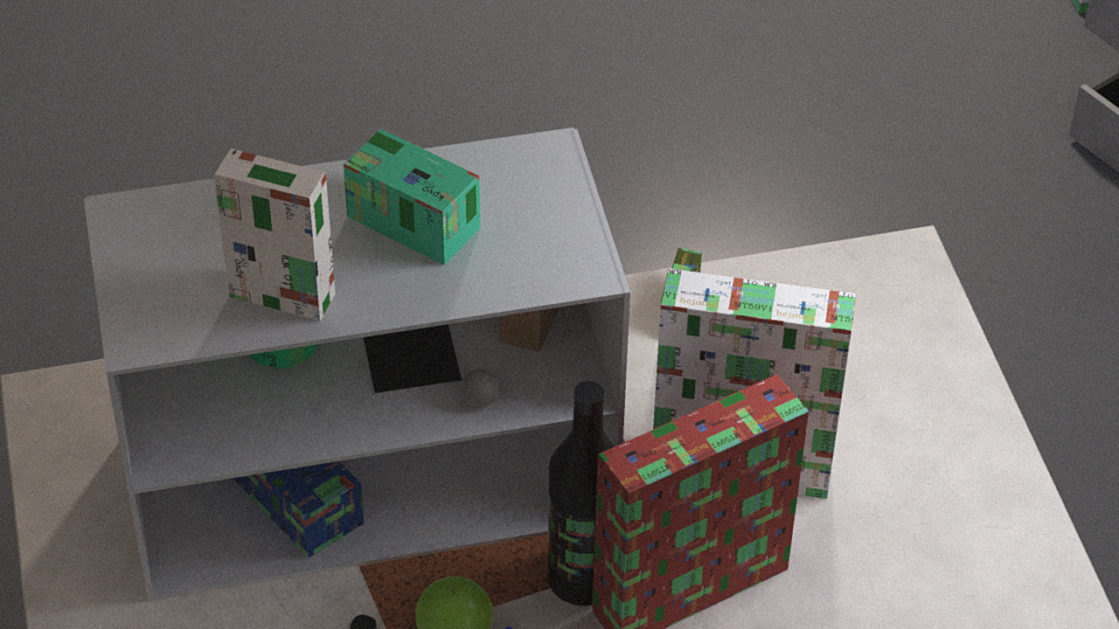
* **viewer distance to the bottle at (x=576, y=498):** 2.51 m
* **the box at (x=753, y=348) camera depth:** 2.59 m
* **the tile at (x=412, y=358) camera range:** 2.62 m
